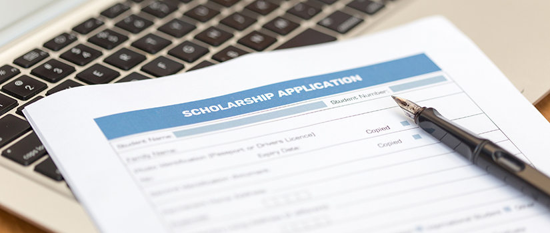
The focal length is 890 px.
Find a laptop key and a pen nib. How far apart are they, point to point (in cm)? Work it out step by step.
Laptop key: at (307, 39), depth ≈ 53.8 cm
Pen nib: at (407, 106), depth ≈ 45.4 cm
Offset across the image ≈ 6.4 cm
Depth offset = 53.8 − 45.4 = 8.4 cm
Straight-line distance = √(offset across the image² + depth offset²) = √(6.4² + 8.4²) = 10.6 cm
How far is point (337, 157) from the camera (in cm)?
42.8
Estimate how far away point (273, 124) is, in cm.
44.7
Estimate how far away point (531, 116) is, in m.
0.463
